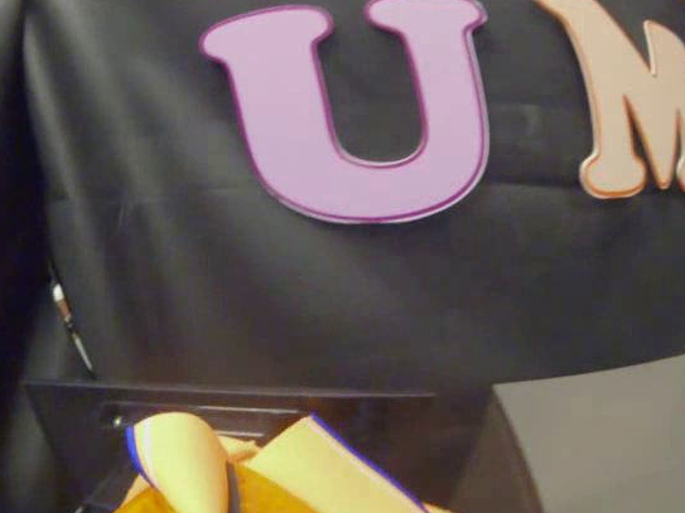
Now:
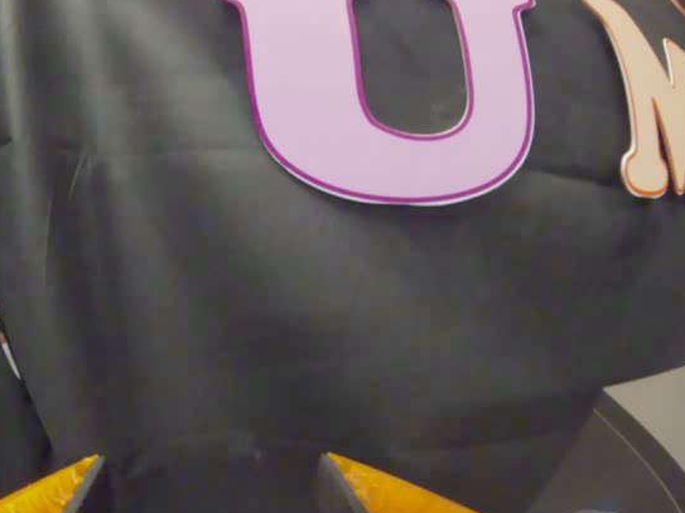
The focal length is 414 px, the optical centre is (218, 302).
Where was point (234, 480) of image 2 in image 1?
hidden
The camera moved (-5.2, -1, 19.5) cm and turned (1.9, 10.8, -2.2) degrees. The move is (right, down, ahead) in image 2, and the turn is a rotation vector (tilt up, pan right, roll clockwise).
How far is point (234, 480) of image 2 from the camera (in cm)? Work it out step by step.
Match in image 1: hidden, so can't triangulate
Estimated depth: about 36.7 cm
